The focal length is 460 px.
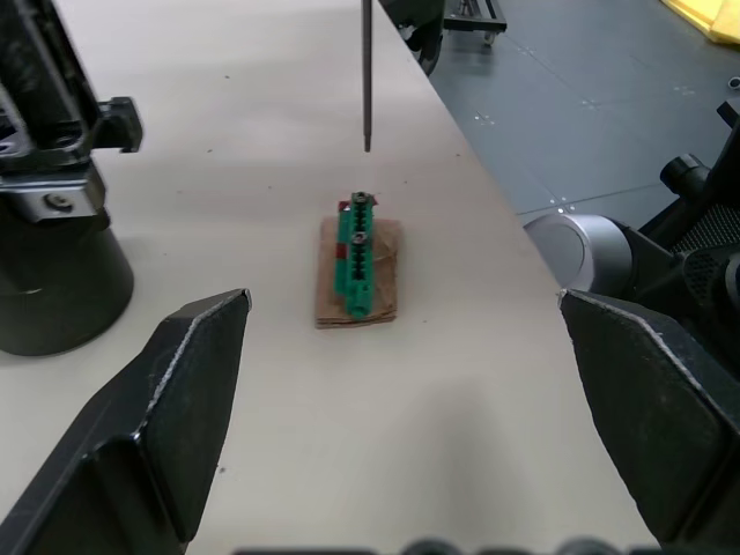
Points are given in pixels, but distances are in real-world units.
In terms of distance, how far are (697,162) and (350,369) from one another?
1.765 feet

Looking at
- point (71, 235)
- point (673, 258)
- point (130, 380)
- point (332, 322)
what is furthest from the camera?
point (673, 258)

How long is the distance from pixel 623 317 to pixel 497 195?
0.416 ft

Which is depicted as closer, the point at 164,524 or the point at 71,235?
the point at 164,524

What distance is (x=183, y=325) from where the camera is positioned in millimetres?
71

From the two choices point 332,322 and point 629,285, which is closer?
point 332,322

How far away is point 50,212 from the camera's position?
106mm

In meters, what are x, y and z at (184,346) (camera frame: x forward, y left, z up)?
(0.067, 0.027, -0.011)

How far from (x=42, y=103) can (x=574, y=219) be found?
1.068ft

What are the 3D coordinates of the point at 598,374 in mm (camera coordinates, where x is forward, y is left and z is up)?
(85, -44, -19)

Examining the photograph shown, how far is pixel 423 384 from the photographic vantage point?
0.451 ft

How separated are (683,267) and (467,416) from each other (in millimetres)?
219

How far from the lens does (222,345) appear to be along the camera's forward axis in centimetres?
8.1

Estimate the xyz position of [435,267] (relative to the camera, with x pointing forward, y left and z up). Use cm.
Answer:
(16.8, -2.5, 0.2)

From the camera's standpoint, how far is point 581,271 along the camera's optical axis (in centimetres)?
32.0

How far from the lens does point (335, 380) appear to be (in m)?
0.14

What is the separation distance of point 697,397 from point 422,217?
13.3cm

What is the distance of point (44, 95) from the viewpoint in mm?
98

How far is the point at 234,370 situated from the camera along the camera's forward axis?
0.09m

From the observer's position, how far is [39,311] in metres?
0.12

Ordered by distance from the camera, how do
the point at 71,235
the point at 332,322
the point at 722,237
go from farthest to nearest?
1. the point at 722,237
2. the point at 332,322
3. the point at 71,235

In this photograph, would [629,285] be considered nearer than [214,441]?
No
